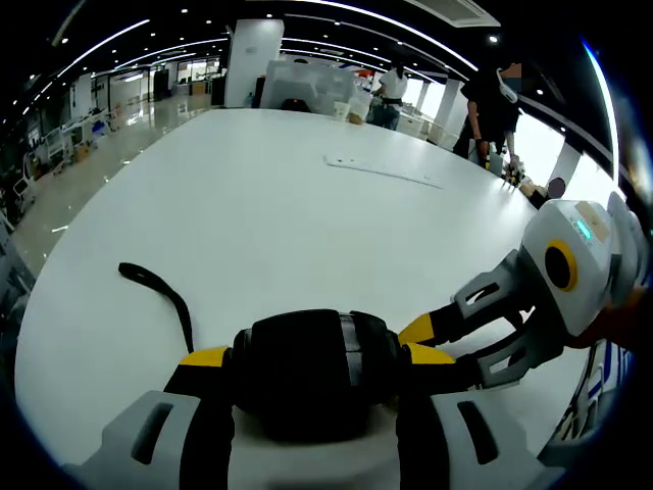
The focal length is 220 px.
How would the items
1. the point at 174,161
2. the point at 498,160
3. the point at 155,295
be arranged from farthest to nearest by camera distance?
the point at 498,160 → the point at 174,161 → the point at 155,295

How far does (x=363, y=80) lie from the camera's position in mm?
4538

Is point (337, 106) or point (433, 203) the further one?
point (337, 106)

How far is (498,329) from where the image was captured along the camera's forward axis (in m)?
0.197

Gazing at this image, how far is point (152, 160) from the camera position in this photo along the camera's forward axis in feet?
1.112

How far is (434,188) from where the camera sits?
18.29 inches

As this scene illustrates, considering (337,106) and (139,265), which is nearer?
(139,265)

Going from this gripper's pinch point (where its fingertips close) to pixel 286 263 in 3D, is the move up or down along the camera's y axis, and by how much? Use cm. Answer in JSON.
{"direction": "up", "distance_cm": 4.3}

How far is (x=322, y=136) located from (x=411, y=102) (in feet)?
20.462

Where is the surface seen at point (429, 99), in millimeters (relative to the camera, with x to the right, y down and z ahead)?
(3137, -4378, 4633)

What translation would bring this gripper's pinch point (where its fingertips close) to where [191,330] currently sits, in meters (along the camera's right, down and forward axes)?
(-0.104, 0.004, 0.019)

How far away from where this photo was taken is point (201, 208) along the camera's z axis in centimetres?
25.1

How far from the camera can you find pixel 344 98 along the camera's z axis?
2.751 feet

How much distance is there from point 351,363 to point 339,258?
0.548 ft

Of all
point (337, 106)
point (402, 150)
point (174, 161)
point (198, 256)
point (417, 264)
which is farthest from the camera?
point (337, 106)

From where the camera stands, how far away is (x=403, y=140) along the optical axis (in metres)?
0.834

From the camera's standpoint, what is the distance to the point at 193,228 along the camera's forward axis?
0.224m

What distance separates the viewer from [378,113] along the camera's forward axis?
2370 millimetres

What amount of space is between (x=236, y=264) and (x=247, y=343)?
134 mm

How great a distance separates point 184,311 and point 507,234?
2.187 feet

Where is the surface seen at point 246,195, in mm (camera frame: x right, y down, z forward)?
(-108, -76, 287)

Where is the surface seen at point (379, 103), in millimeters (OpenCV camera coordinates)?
(744, -1898, 2291)

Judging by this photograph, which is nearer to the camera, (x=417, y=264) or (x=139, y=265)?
(x=139, y=265)

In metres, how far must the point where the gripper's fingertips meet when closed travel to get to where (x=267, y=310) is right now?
0.078

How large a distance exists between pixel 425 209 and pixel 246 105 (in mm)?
5161

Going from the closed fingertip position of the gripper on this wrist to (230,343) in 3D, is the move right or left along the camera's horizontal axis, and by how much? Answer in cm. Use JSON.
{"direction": "left", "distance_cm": 7.6}

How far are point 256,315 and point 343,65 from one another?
695.1 cm
